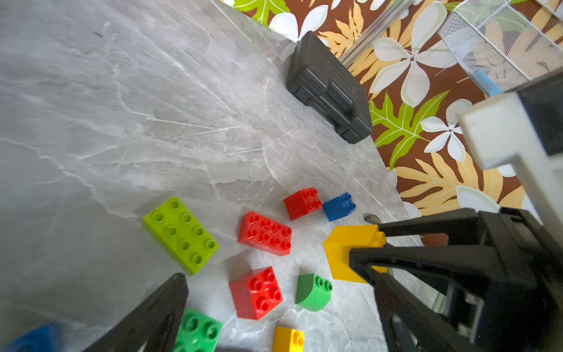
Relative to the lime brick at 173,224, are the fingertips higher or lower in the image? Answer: lower
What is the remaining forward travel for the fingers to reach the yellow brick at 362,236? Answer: 2.3 inches
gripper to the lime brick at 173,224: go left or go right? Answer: left
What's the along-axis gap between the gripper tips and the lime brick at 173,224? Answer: 3.0 inches
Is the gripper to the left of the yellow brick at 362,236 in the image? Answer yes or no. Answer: yes
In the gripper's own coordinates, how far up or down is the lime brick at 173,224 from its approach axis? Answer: 1.1 inches down
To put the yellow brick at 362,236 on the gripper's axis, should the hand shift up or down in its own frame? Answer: down
